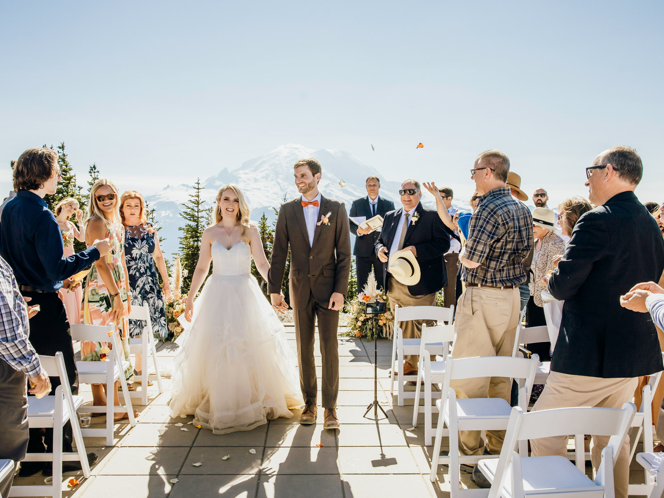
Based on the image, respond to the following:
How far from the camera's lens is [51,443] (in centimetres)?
360

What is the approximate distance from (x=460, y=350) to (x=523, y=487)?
1705mm

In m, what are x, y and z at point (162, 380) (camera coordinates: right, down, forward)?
(-2.04, 1.58, 5.84)

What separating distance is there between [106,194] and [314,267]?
6.70 ft

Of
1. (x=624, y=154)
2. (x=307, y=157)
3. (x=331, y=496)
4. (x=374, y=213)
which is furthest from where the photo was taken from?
(x=374, y=213)

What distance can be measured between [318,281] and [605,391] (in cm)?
241

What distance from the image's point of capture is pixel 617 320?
272cm

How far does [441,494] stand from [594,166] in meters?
2.30

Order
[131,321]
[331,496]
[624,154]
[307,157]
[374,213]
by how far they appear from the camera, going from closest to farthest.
[624,154], [331,496], [307,157], [131,321], [374,213]

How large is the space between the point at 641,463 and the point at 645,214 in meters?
1.36

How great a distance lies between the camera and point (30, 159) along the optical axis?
3.26m

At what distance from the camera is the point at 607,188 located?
2757 mm

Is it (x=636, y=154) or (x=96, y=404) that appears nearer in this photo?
(x=636, y=154)

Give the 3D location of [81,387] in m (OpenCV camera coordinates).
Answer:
(-2.81, 1.55, 5.43)

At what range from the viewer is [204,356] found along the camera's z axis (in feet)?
14.7

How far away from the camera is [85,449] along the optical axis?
12.4 ft

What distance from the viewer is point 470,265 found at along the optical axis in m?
3.79

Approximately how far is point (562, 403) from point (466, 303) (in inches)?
44.1

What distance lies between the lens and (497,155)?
3748mm

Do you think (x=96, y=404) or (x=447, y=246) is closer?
(x=96, y=404)

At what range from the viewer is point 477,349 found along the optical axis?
3.79 metres

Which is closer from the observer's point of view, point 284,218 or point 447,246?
point 284,218

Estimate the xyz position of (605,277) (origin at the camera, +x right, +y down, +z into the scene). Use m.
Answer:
(1.49, 0.15, 2.71)
